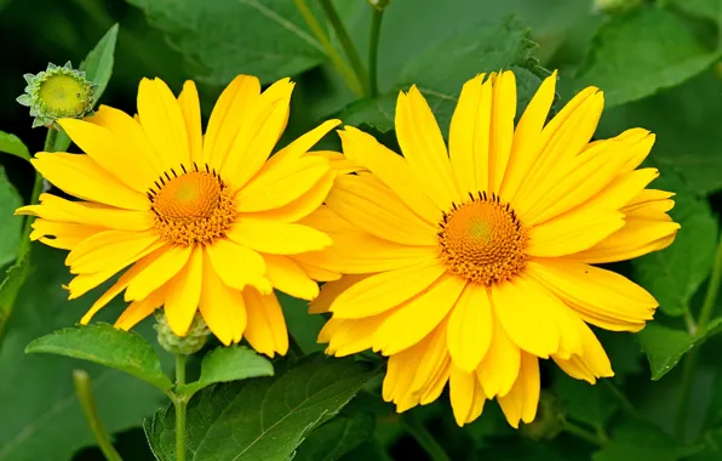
Between the yellow petal at [528, 138] and the green leaf at [454, 72], the one lying at greater depth is the green leaf.
Between the surface at [43, 286] and the dark green leaf at [683, 252], the one lying at greater depth is the surface at [43, 286].
Between the surface at [162, 268] and the surface at [626, 26], the one lying at greater depth is the surface at [626, 26].
In this image, the depth of the green stem at [374, 50] is roughly 36 cm.
From the lens, the surface at [286, 385] is about 32 cm away.
